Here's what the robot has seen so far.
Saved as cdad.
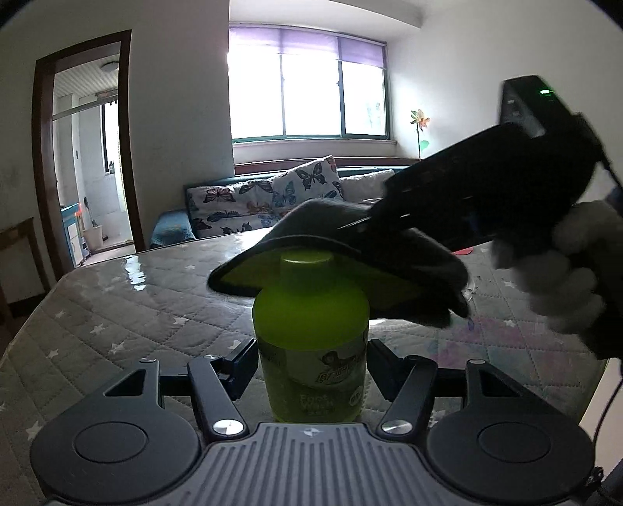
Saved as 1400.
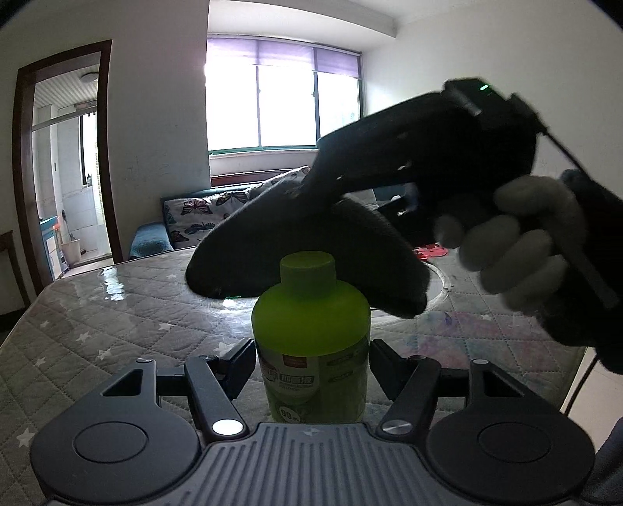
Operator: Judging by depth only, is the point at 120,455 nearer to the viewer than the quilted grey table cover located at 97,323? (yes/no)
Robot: Yes
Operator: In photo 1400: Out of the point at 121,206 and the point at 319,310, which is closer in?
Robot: The point at 319,310
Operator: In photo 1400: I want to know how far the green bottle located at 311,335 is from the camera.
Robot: 0.11 m
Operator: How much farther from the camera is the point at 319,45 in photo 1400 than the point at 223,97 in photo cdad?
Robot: 0.72 m
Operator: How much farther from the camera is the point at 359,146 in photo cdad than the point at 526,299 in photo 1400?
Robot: 2.75 m
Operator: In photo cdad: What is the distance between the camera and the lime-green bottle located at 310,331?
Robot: 0.11 m
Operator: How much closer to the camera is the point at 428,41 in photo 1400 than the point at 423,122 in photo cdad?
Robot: 0.66 m
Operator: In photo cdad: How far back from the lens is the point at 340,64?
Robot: 2.57 m
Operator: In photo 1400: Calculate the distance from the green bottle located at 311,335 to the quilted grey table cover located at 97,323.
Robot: 0.36 m
